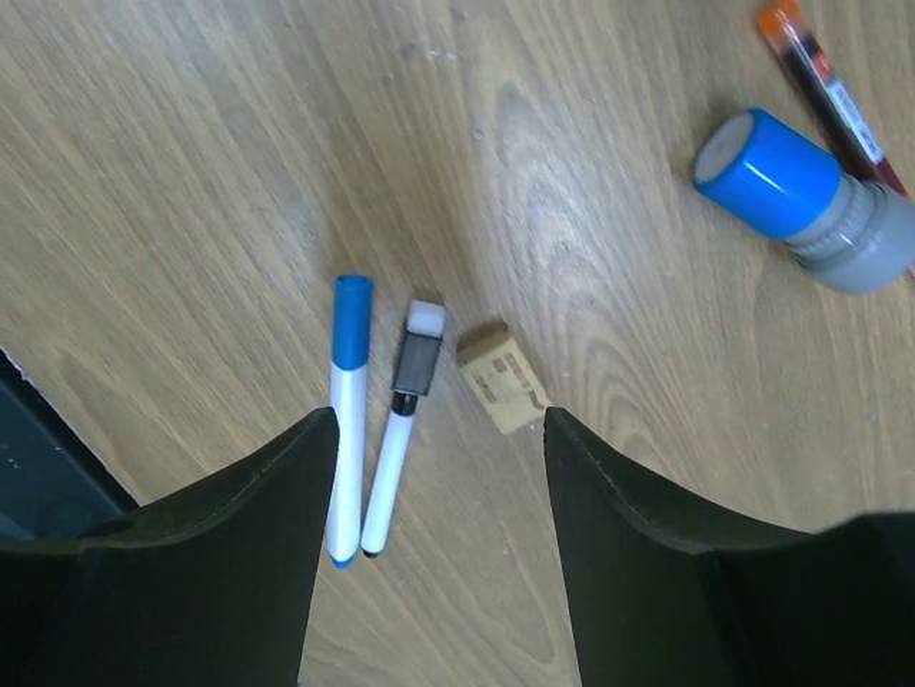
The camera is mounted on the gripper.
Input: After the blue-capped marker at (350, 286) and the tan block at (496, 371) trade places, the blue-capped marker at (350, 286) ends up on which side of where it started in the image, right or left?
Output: right
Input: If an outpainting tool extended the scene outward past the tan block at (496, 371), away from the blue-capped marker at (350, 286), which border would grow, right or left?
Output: right
